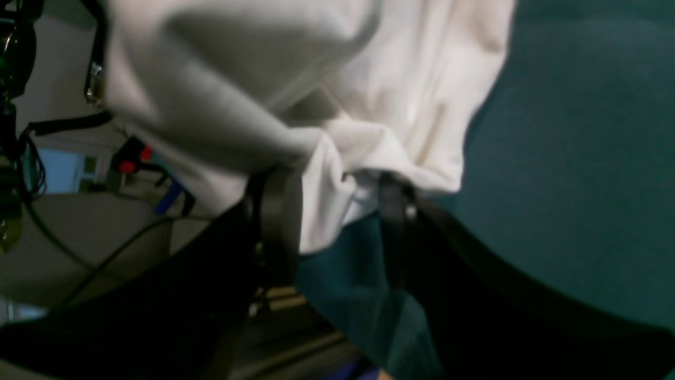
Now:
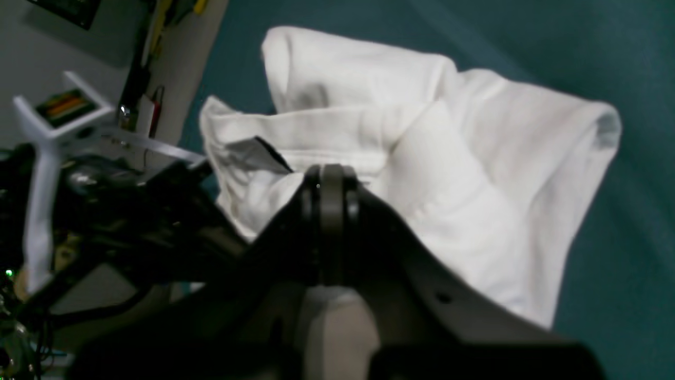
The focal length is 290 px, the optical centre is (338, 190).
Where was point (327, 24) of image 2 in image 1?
out of view
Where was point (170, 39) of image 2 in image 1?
out of view
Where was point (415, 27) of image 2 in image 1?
out of view
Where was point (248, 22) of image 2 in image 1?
out of view
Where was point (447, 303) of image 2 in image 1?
on the gripper
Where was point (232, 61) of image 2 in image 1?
out of view
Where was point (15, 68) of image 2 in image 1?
out of view
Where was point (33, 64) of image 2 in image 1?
out of view
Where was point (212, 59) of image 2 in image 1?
out of view
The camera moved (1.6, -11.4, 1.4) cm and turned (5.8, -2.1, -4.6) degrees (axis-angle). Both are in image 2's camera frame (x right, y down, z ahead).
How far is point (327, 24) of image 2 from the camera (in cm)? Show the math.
Same point in image 1: out of view, so can't triangulate
Depth by eye ≈ 24.6 cm
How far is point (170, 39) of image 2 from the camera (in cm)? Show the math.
Same point in image 1: out of view, so can't triangulate
Depth by eye ≈ 74.9 cm
